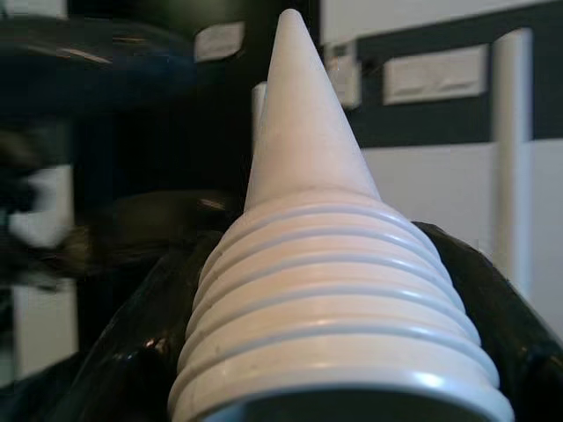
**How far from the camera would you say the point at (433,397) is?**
5.3 centimetres

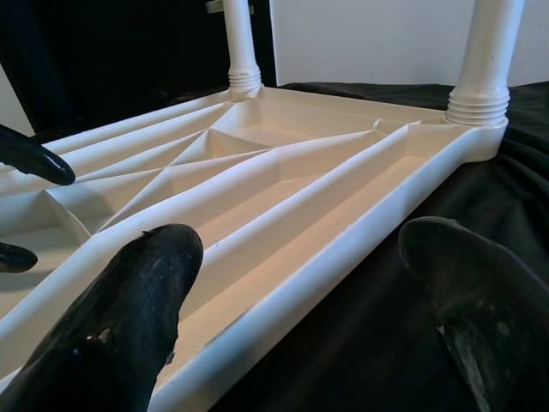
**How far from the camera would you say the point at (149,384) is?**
6.8 centimetres

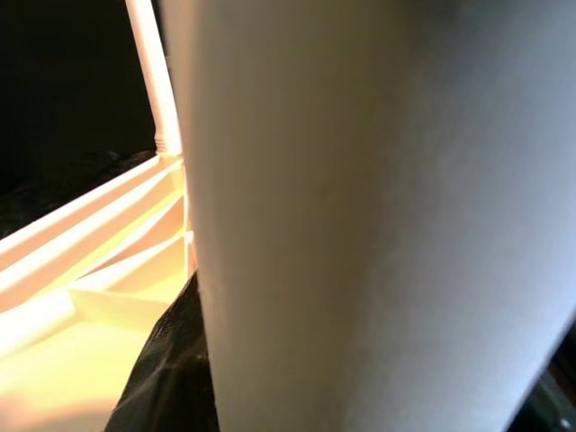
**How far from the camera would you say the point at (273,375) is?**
6.0 centimetres

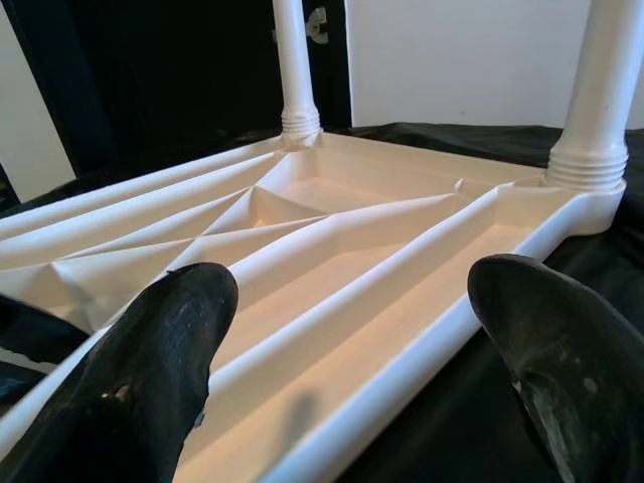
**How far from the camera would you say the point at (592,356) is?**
6.4 centimetres

